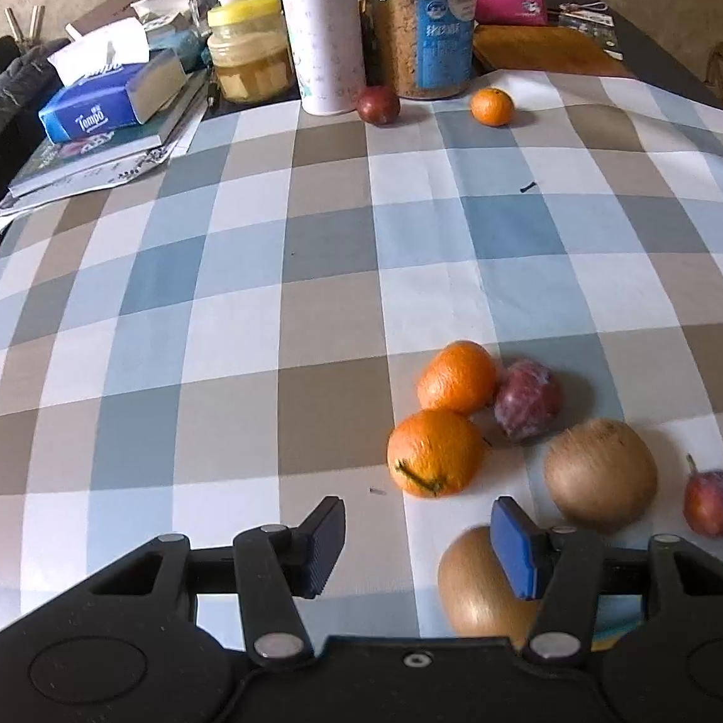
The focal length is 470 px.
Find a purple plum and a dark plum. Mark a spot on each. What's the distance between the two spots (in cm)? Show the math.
Purple plum: at (527, 399), depth ≈ 22.0 cm
Dark plum: at (378, 104), depth ≈ 34.3 cm
Difference in the image plane ≈ 26.5 cm
Depth difference = 34.3 - 22.0 = 12.3 cm
Total distance = sqrt(difference in the image plane^2 + depth difference^2) = sqrt(26.5^2 + 12.3^2) = 29.2 cm
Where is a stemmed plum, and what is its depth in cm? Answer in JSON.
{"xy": [715, 503], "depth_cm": 19.5}
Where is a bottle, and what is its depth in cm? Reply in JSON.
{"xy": [325, 48], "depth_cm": 31.4}
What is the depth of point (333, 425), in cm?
24.7
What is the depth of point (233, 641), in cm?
19.5
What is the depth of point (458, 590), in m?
0.17
